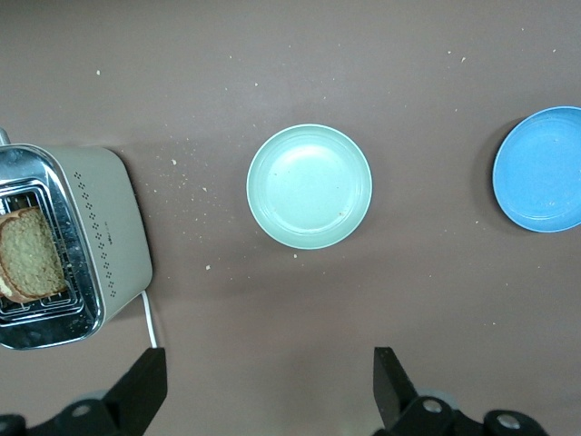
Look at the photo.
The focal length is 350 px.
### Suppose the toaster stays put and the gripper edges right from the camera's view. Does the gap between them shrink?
no

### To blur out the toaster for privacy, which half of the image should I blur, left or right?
left

